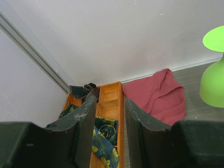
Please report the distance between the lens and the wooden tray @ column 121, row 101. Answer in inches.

~20.0in.

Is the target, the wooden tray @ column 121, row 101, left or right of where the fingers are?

Right.

